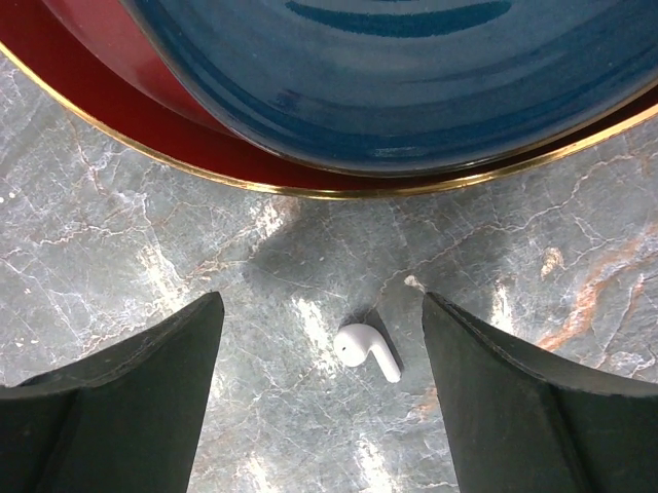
How far is pixel (265,209) to pixel (612,192) (m)?
=> 0.118 m
Which one is closer to the lens, pixel (89,241) or pixel (404,133), in this image?
=> pixel (404,133)
Could you check which is nearer to the camera, pixel (308,108) or pixel (76,231)?
=> pixel (308,108)
